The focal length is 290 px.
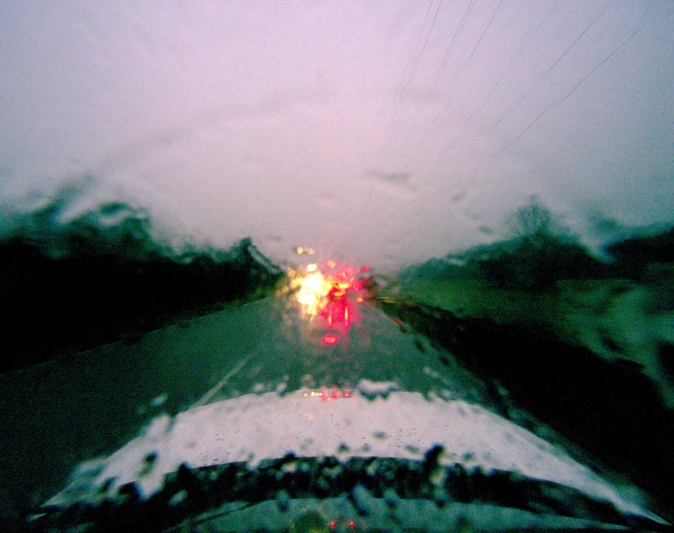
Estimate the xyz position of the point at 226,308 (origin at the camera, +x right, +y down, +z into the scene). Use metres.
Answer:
(-6.07, 2.29, 15.81)

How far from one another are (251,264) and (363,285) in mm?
16658

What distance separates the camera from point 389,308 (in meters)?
14.8

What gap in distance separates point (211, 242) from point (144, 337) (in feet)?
59.7

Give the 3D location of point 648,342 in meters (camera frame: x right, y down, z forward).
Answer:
(3.79, 0.92, 3.67)

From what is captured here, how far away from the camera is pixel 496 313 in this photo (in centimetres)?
605

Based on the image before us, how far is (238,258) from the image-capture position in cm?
3604

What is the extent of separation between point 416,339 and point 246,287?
29.0 m

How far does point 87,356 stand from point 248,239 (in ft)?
104

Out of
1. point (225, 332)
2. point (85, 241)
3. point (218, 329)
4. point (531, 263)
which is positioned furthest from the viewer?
point (85, 241)

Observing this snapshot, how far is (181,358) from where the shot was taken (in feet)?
18.5

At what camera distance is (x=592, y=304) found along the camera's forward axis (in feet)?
13.5

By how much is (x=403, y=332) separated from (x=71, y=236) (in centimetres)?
1444

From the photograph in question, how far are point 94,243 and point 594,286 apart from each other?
55.6 ft

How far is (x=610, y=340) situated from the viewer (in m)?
3.83

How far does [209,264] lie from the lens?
2449 cm

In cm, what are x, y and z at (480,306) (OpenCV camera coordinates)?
(307, 85, 642)

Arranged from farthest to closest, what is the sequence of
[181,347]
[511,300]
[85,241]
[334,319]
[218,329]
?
[334,319] → [85,241] → [218,329] → [181,347] → [511,300]

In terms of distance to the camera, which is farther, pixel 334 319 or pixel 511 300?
pixel 334 319

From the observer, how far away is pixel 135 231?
35.2 ft

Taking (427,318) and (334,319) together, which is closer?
(427,318)

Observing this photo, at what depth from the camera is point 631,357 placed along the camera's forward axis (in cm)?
388

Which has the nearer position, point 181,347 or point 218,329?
point 181,347
